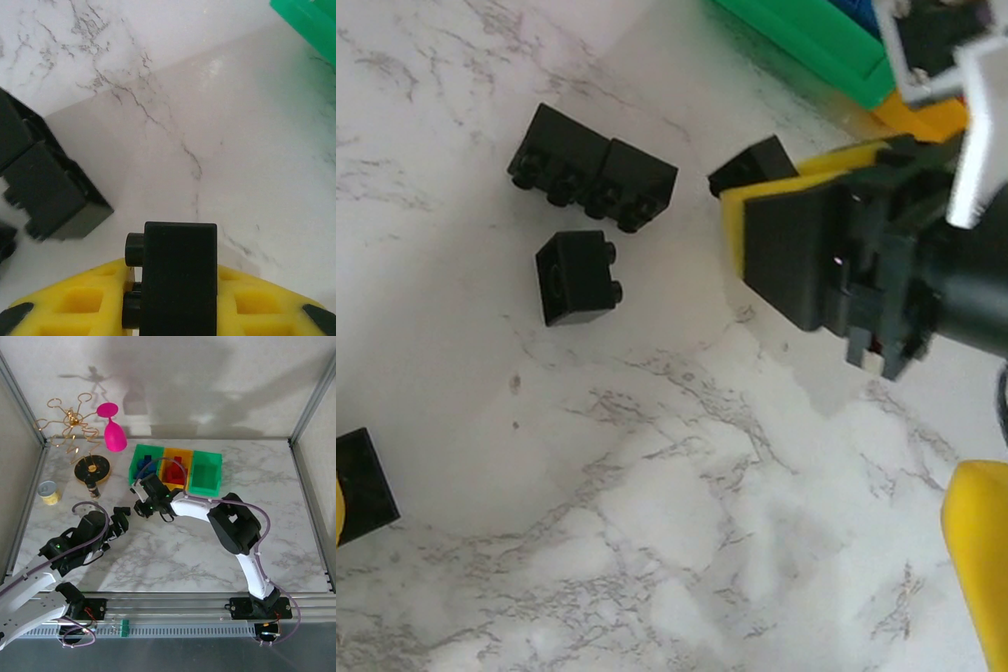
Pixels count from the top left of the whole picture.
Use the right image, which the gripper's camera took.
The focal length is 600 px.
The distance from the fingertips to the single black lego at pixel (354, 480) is 13 cm.
